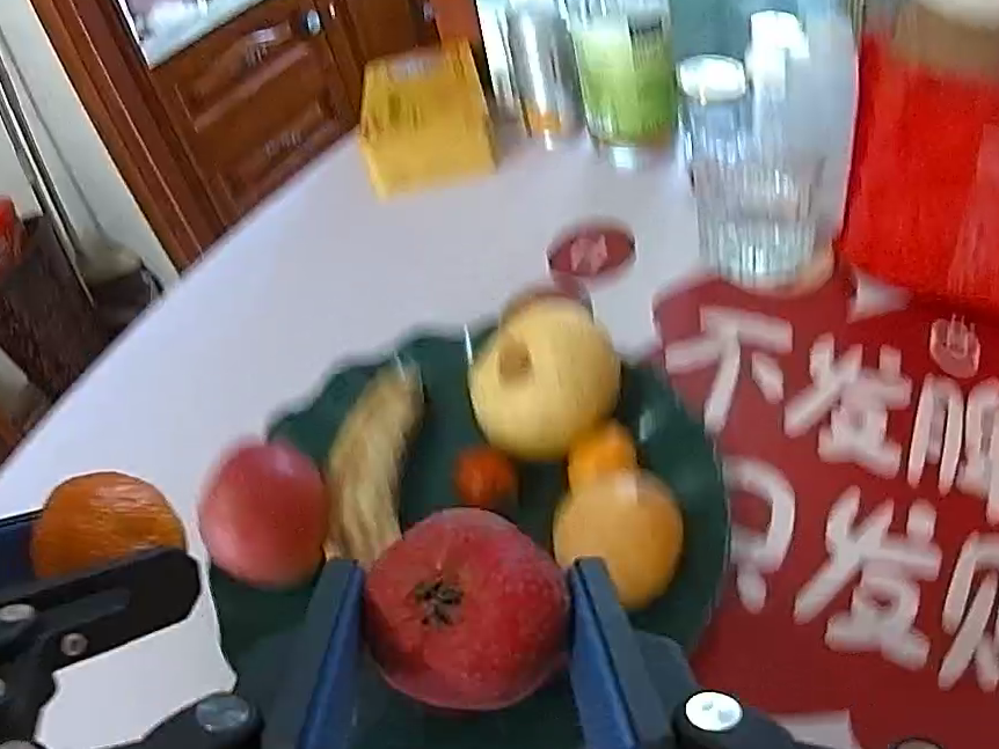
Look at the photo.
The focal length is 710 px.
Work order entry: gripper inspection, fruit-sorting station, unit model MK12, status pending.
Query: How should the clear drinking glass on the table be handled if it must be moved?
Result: Gently, keeping it upright.
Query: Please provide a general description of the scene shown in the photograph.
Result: A gripper holds a round red fruit above a dark green plate of assorted fruit on a white table. Drinking glasses, a yellow container and a bright red object stand towards the back of the table, and a red area with white Chinese characters lies to the right. Wooden cabinetry or a door is visible in the background.
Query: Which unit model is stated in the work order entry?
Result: MK12
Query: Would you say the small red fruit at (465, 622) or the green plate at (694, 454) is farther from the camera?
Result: the green plate
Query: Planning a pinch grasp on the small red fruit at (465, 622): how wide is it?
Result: 3.2 cm
